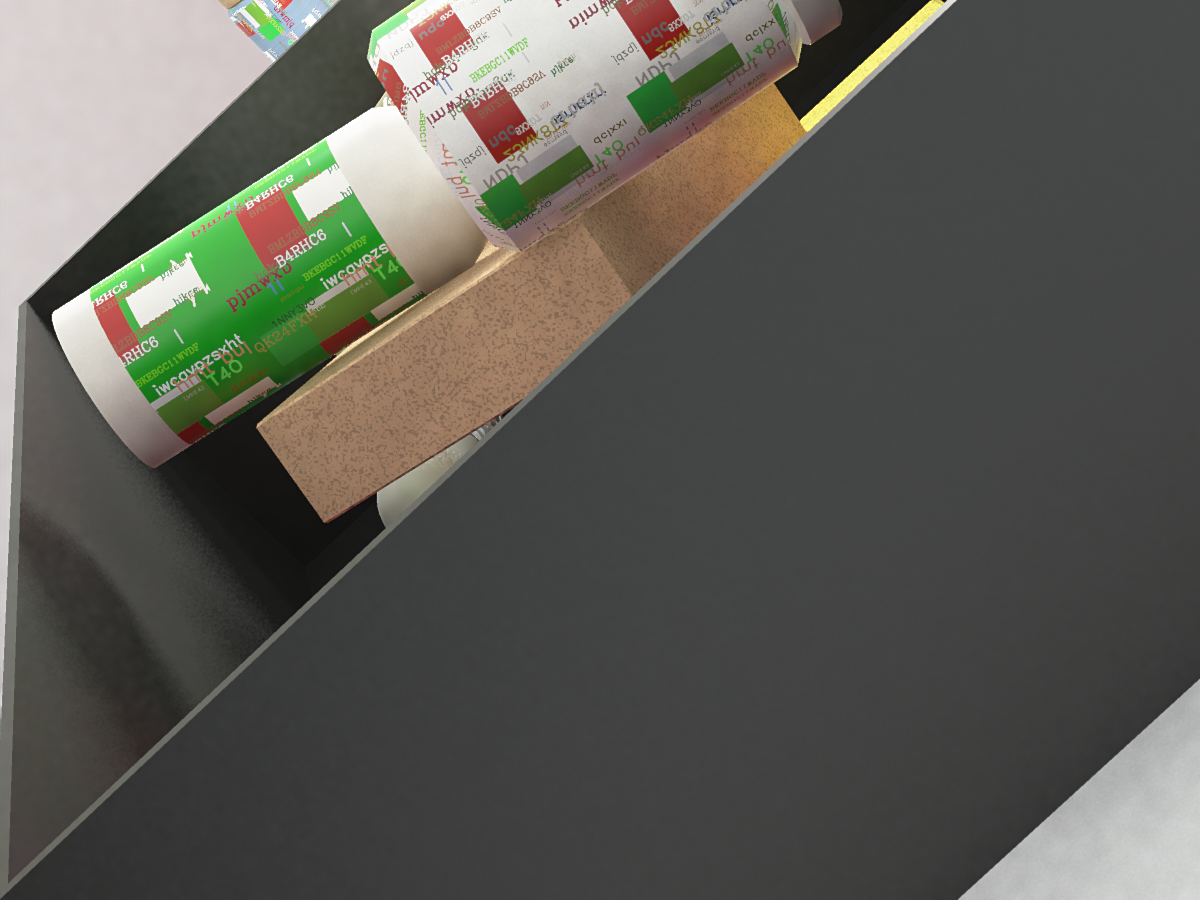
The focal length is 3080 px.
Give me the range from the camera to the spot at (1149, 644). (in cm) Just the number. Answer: 75.2
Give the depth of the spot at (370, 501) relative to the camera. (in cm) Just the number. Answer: 133.2
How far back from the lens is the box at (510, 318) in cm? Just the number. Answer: 96.2
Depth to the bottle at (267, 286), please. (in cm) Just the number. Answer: 100.7
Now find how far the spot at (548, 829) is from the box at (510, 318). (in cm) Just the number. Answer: 26.0
